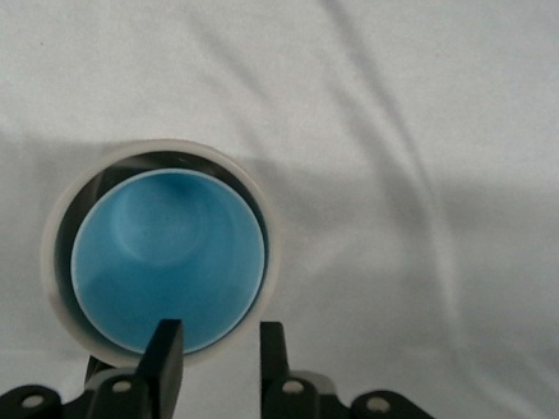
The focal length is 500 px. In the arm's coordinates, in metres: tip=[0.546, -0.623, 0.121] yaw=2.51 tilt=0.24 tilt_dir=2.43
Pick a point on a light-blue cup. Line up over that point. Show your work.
Light-blue cup: at (161, 234)
Spot straight below the gripper: (190, 284)
Offset right in the image ~ -0.011 m
Offset up in the image ~ 0.020 m
Image right, in the arm's axes = (cos(yaw), sin(yaw)) = (cos(2.51), sin(2.51)) = (-0.807, 0.590)
Image up, in the arm's axes = (-sin(yaw), cos(yaw)) = (-0.590, -0.807)
Move = offset right * image right + offset up * image up = -0.011 * (-0.807, 0.590) + 0.020 * (-0.590, -0.807) = (-0.003, -0.023) m
New position = tip + move = (0.546, -0.623) + (-0.003, -0.023) = (0.543, -0.646) m
Length of the move = sqrt((-0.003)**2 + (-0.023)**2) = 0.023 m
Lined up before the move (within 0.02 m)? 0.023 >= 0.02, so no
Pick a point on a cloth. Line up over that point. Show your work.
Cloth: at (416, 46)
Spot straight below the gripper: (190, 284)
Offset right in the image ~ 0.147 m
Offset up in the image ~ 0.125 m
Image right, in the arm's axes = (cos(yaw), sin(yaw)) = (cos(2.51), sin(2.51)) = (-0.807, 0.590)
Image up, in the arm's axes = (-sin(yaw), cos(yaw)) = (-0.590, -0.807)
Move = offset right * image right + offset up * image up = 0.147 * (-0.807, 0.590) + 0.125 * (-0.590, -0.807) = (-0.192, -0.014) m
New position = tip + move = (0.546, -0.623) + (-0.192, -0.014) = (0.354, -0.637) m
Length of the move = sqrt((-0.192)**2 + (-0.014)**2) = 0.193 m
Lined up before the move (within 0.02 m)? 0.193 >= 0.02, so no
